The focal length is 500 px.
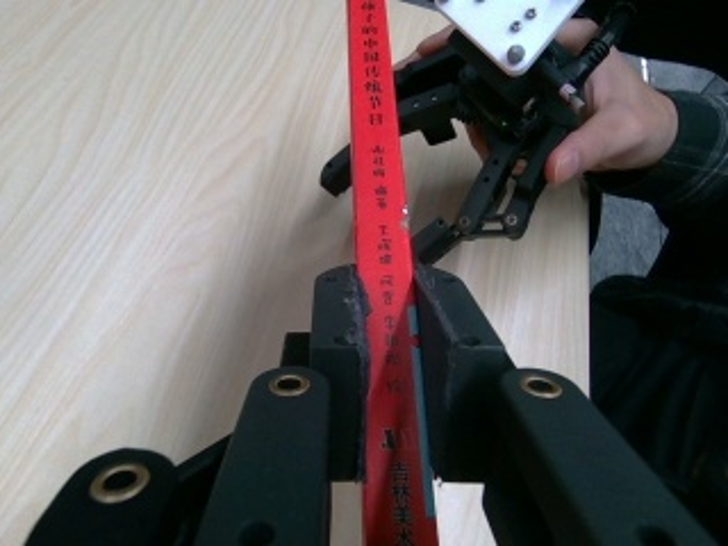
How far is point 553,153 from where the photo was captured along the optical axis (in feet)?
0.767

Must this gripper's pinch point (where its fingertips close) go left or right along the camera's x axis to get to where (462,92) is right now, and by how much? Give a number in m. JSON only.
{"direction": "right", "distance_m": 0.046}

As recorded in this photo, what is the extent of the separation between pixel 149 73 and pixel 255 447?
0.375 m

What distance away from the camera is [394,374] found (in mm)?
96

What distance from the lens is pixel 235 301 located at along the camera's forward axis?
0.917ft

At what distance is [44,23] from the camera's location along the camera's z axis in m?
0.370

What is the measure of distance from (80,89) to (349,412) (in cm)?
36.3

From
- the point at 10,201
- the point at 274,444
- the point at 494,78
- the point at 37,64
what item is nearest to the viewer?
the point at 274,444

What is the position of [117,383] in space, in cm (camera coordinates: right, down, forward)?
(-12.6, 5.6, 24.5)

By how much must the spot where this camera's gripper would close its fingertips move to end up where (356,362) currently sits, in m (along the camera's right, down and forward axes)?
(-0.006, 0.007, -0.035)

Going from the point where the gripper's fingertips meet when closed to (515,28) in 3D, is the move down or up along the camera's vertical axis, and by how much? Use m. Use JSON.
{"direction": "up", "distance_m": 0.102}

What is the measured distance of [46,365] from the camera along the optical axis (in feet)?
0.798

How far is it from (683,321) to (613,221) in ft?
3.236

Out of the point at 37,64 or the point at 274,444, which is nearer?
the point at 274,444

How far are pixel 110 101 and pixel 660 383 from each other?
447 mm

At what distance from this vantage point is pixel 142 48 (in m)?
0.373

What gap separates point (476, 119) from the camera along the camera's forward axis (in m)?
0.260

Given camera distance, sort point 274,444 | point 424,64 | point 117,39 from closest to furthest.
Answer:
point 274,444 < point 424,64 < point 117,39

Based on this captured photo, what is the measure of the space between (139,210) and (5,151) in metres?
0.100

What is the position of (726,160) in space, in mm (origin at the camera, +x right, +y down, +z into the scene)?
(210, -65, 294)

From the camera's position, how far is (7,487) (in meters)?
0.213

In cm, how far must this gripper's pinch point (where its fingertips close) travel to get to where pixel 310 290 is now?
18.0

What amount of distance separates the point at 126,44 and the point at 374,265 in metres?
0.365

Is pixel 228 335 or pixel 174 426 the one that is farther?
pixel 228 335

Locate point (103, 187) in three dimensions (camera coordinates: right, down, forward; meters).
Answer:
(-0.164, -0.054, 0.303)

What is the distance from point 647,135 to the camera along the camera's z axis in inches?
10.25

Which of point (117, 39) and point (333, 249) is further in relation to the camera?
point (117, 39)
